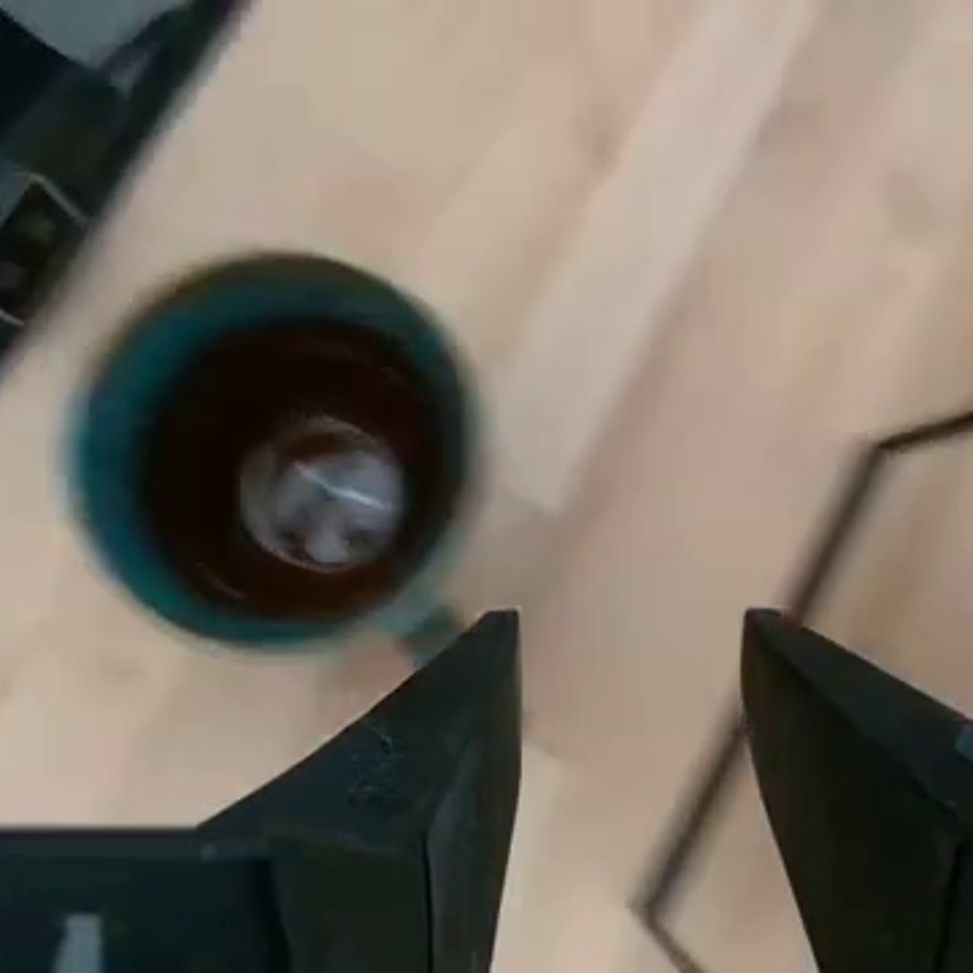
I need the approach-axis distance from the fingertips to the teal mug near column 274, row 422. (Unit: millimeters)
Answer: Counting only the direction the gripper points, the teal mug near column 274, row 422 is ahead of the jaw tips by 151 mm.
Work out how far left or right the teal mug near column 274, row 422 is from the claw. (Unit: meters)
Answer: The lateral move that lines the hand up with the teal mug near column 274, row 422 is 0.094 m left.
